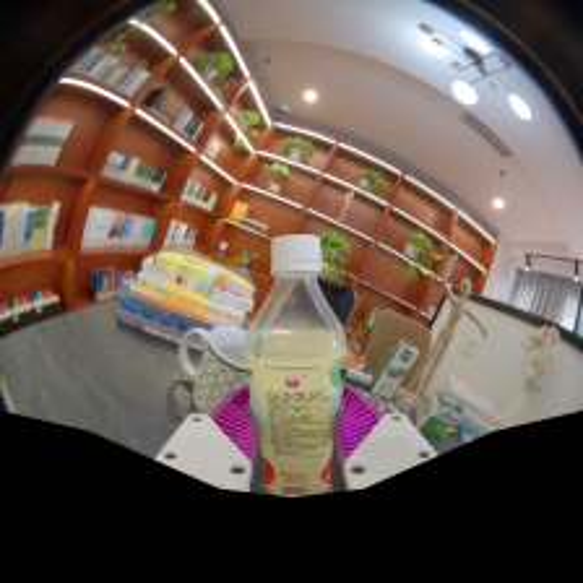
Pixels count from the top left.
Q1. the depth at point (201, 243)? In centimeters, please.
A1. 243.2 cm

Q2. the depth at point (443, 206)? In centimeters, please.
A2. 218.5 cm

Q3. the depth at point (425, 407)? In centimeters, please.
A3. 38.7 cm

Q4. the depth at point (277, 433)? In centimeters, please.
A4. 10.2 cm

